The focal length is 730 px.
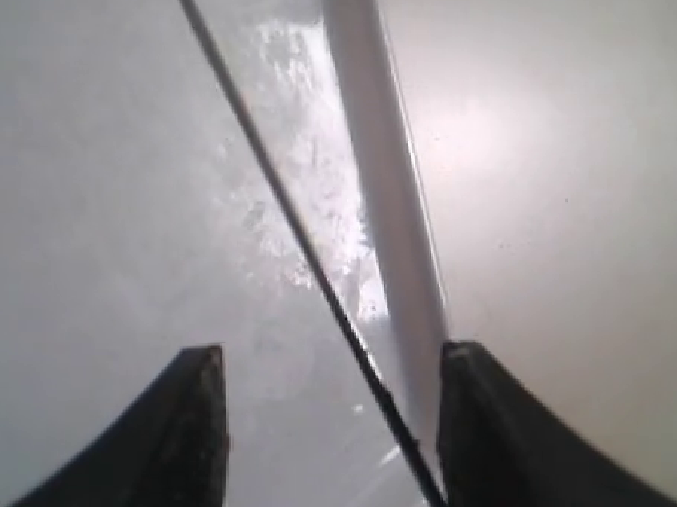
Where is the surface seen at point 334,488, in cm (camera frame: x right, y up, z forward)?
(-0.1, -6.4, 20.8)

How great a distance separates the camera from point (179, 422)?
0.091 m

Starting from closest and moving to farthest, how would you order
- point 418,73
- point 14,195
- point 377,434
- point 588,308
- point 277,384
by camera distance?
point 14,195 < point 277,384 < point 377,434 < point 418,73 < point 588,308

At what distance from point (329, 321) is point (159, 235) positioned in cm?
6.2

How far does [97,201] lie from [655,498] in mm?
119

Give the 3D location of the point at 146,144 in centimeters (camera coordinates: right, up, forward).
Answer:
(-4.4, 2.5, 16.5)

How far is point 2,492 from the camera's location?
13.9 centimetres

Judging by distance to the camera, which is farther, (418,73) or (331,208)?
(418,73)

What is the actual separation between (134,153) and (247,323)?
0.170ft

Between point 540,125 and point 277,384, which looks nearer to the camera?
point 277,384

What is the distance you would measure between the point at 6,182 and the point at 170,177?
3.8 centimetres

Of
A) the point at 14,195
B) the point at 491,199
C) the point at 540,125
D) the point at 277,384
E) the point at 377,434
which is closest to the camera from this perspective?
the point at 14,195

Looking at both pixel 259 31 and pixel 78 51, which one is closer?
pixel 78 51

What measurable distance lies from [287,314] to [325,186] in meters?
0.040

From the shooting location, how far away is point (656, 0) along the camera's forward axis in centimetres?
47.1

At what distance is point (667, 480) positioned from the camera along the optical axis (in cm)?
41.1

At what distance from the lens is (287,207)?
0.199m

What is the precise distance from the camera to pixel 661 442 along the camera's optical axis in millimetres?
410

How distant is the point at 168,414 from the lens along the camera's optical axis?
0.305ft

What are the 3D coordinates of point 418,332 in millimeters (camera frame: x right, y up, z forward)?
(26, -25, 239)

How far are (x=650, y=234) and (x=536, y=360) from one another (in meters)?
0.164

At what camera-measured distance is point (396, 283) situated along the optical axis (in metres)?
0.233

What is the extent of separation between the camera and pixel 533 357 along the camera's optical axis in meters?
0.305
